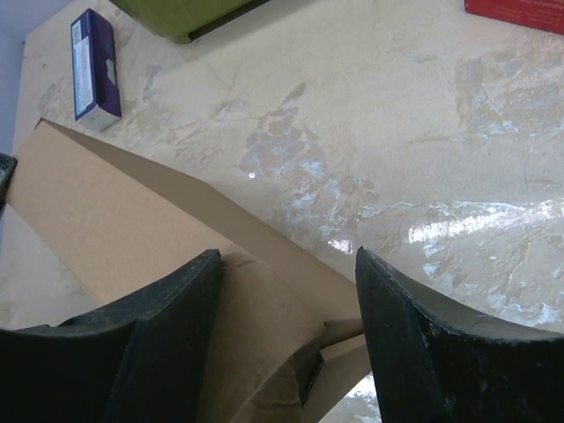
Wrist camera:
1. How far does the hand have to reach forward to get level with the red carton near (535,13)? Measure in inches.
8.4 in.
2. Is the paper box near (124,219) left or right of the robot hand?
Left.
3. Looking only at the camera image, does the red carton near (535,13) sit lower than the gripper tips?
No.
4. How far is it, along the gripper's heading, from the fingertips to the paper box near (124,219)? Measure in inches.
1.4 in.
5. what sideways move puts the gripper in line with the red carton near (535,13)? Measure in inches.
7.7 in right.
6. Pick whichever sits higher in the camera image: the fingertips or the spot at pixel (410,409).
The fingertips.
